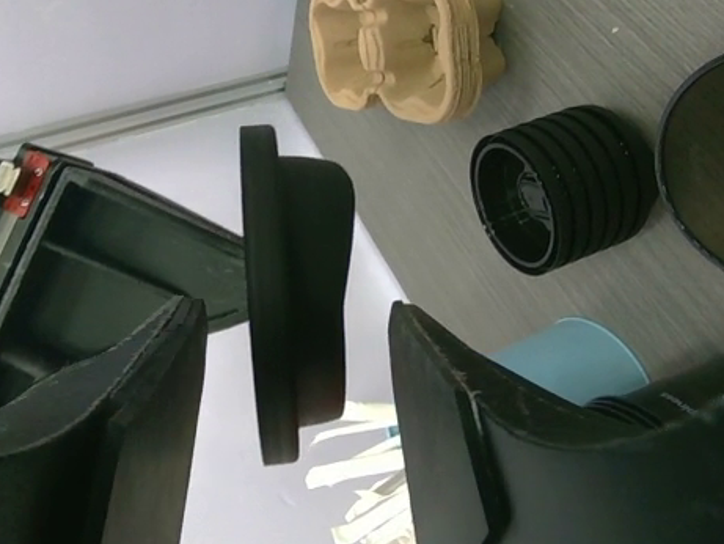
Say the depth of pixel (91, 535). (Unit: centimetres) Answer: Close to 6.8 centimetres.
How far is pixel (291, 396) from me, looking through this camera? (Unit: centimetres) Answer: Maybe 13.0 centimetres.
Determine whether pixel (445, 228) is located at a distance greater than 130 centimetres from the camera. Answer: no
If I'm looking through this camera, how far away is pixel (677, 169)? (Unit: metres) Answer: About 0.259 metres from the camera.
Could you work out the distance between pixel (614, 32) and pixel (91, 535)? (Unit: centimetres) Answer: Straight line: 38.2 centimetres.
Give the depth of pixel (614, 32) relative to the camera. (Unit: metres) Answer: 0.362 metres from the camera.
